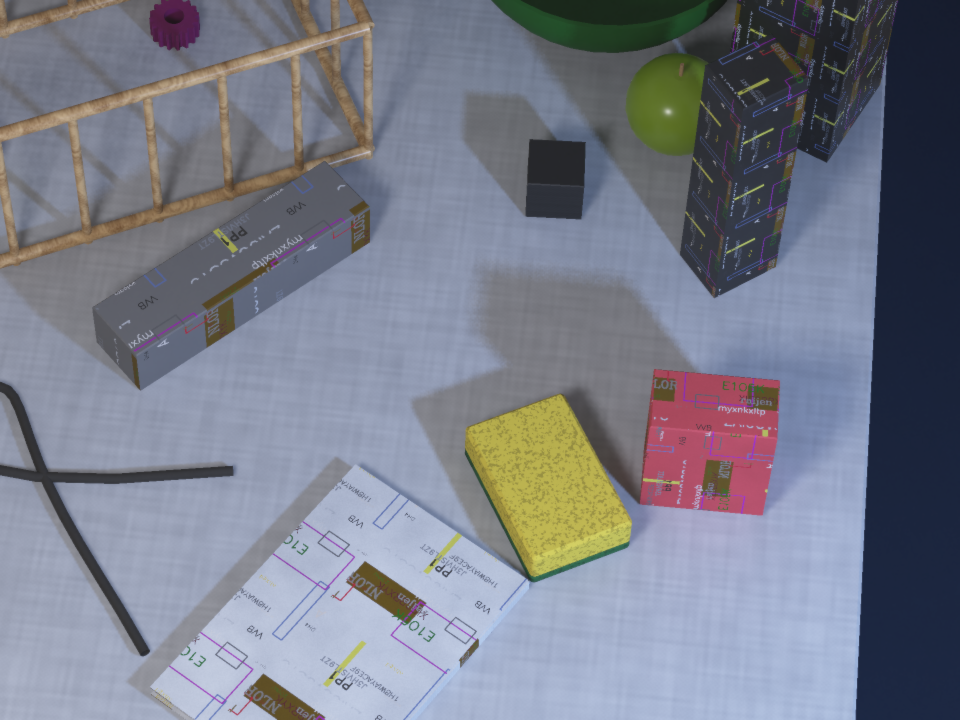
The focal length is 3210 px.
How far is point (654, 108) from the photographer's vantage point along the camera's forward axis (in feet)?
6.45

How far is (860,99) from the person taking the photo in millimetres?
2011

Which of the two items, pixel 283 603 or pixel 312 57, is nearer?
pixel 283 603

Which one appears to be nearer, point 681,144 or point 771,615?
point 771,615

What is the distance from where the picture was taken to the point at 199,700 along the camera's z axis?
1.78 meters

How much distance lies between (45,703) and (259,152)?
0.40m

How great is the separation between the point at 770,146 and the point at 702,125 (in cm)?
4.1

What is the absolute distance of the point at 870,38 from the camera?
6.411 ft

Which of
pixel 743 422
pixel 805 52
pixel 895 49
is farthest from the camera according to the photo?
pixel 895 49

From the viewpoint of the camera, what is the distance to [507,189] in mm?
1992

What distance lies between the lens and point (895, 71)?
116.79 inches

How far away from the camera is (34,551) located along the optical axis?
72.54 inches

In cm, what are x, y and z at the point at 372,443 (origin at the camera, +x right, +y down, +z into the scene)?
(-6.3, 4.9, 188.8)

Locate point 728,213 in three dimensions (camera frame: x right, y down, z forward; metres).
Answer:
(0.146, -0.086, 1.877)

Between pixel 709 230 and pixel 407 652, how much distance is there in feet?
1.05

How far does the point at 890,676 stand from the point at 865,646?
3.3 cm

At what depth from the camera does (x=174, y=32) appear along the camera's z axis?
2.03 meters
